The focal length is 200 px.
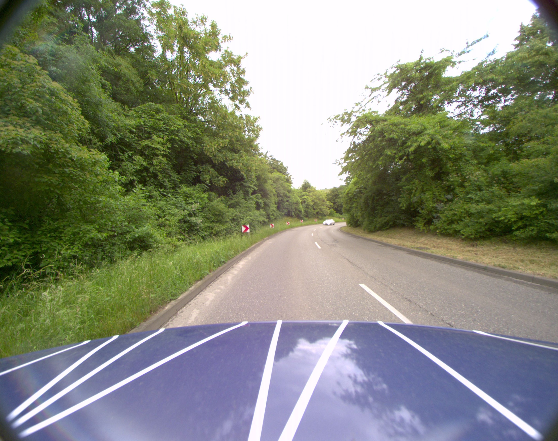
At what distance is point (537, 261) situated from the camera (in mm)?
5570

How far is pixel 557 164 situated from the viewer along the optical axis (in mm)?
4951

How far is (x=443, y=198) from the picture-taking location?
9.46m

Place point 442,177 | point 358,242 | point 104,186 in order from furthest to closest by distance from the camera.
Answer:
point 358,242 → point 442,177 → point 104,186

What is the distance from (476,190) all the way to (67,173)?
43.4 feet

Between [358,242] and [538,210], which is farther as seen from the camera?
[358,242]

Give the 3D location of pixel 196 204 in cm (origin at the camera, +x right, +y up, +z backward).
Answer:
(-447, 99, -1049)

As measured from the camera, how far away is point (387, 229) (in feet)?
52.0

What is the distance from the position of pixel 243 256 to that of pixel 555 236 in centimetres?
1003

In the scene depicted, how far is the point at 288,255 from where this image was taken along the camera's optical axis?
370 inches

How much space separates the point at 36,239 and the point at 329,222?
157ft

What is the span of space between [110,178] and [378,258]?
30.1 feet

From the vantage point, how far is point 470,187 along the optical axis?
27.8ft

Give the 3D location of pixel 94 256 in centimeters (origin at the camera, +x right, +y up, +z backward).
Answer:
(-526, -95, -555)

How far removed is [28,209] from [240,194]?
12154 mm

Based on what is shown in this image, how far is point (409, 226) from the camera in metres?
13.0

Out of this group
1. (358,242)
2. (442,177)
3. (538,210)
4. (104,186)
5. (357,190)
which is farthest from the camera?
(357,190)

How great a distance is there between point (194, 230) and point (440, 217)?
1195 cm

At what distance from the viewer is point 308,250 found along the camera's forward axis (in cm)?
1092

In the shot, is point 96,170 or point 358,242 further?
point 358,242

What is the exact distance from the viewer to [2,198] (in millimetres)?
3243

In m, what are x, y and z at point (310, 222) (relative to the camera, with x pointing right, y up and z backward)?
(7.01, -0.05, -45.54)

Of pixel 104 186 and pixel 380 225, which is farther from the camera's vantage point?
pixel 380 225
